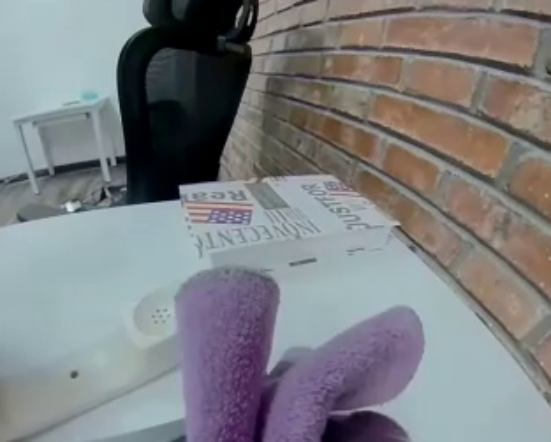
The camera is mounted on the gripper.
**Question:** what depth is pixel x=132, y=169 at
(in centimeters)
**Answer:** 50.1

**Question:** depth from camera for pixel x=451, y=249
(in centimeters)
**Answer:** 29.8

**Question:** Could you estimate how far pixel x=80, y=263 is from the camera, in centimeters?
**Answer:** 25.7

**Question:** Tell me whether pixel x=321, y=323 is closer to the camera than pixel x=148, y=294.
**Answer:** no

